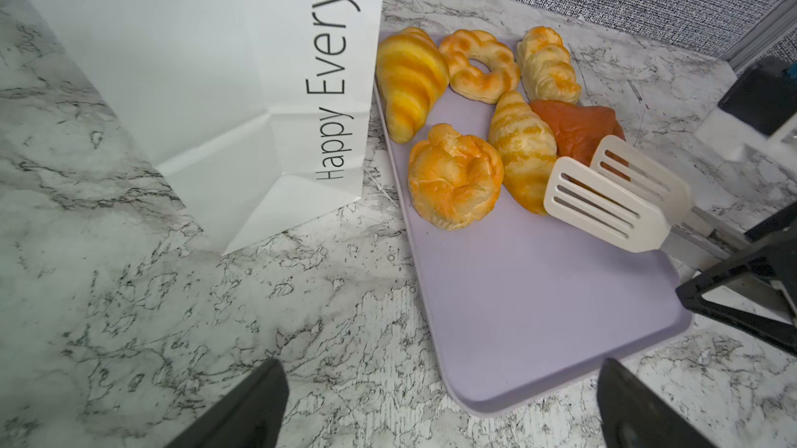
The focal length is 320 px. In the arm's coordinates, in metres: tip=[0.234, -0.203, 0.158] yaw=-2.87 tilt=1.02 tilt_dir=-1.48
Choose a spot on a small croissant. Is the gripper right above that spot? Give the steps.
Small croissant: at (521, 144)
Going straight down, the gripper lands at: (373, 388)
Error right in the image ≈ 0.122 m
Error up in the image ≈ 0.194 m
Image right, in the arm's axes = (cos(yaw), sin(yaw)) = (cos(-2.87), sin(-2.87)) = (-0.963, -0.268)
Image up, in the arm's axes = (-sin(yaw), cos(yaw)) = (0.268, -0.963)
Move = error right × image right + error up × image up = 0.122 × (-0.963, -0.268) + 0.194 × (0.268, -0.963) = (-0.065, -0.220) m
New position = tip + move = (0.234, -0.203) + (-0.065, -0.220) = (0.169, -0.423) m
Length of the move = √((-0.065)² + (-0.220)²) = 0.229 m
Lined up (within 0.02 m)? 0.229 ≥ 0.02, so no
